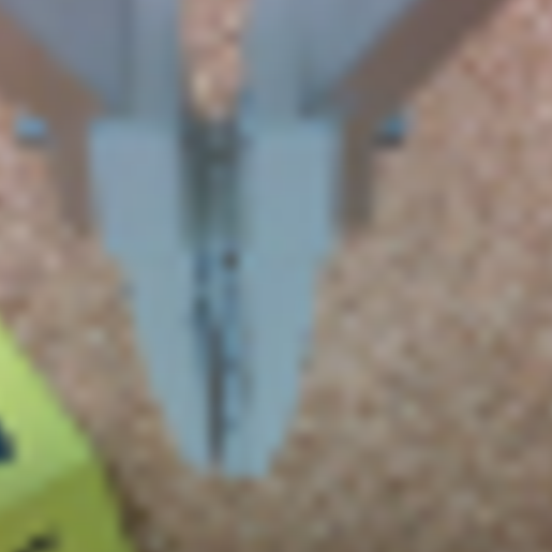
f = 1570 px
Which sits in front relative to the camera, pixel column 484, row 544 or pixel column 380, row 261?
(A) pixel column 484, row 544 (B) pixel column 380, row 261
(A)
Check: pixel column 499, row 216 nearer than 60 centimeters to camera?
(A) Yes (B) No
(A)
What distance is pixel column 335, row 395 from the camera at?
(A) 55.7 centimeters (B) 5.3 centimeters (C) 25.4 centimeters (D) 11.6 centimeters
(C)
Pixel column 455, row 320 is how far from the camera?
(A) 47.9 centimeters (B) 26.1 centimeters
(B)
